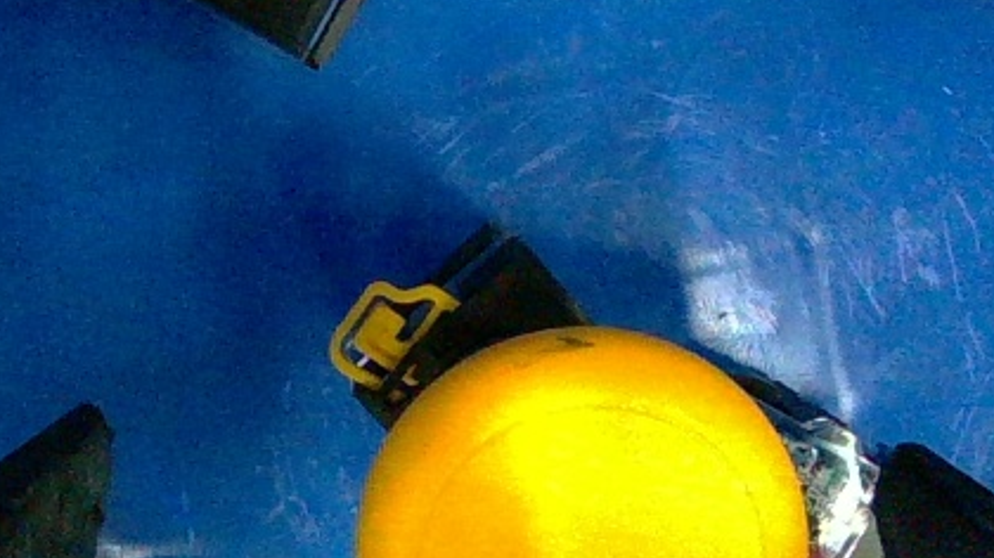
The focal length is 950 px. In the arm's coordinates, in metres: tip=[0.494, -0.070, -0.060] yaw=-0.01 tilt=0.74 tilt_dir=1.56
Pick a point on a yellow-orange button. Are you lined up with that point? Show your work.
Yellow-orange button: at (581, 542)
Where the gripper would land, going straight down: (486, 440)
Gap right in the picture ≈ 0.006 m
Gap up in the picture ≈ -0.008 m
Picture right, in the arm's axes = (cos(yaw), sin(yaw)) = (cos(-0.01), sin(-0.01)) = (1.000, -0.010)
Picture up, in the arm's axes = (-sin(yaw), cos(yaw)) = (0.010, 1.000)
Move = gap right × picture right + gap up × picture up = 0.006 × (1.000, -0.010) + (-0.008) × (0.010, 1.000) = (0.006, -0.008) m
Target = tip + move = (0.494, -0.070) + (0.006, -0.008) = (0.500, -0.078) m
Length of the move = √(0.006² + (-0.008)²) = 0.010 m
Lined up (within 0.02 m)? 0.010 < 0.02, so yes
